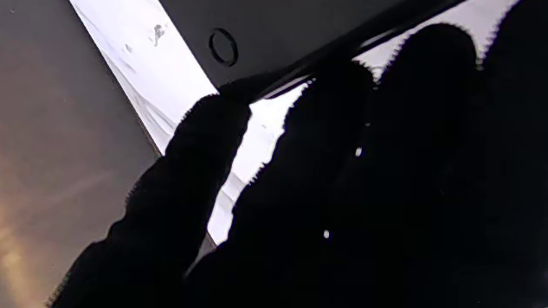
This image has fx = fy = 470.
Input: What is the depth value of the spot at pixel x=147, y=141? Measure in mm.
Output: 429mm
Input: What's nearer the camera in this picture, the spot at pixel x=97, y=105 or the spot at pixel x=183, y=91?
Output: the spot at pixel x=183, y=91
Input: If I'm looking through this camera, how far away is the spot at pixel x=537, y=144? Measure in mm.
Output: 73mm
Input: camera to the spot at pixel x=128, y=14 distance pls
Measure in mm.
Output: 347mm
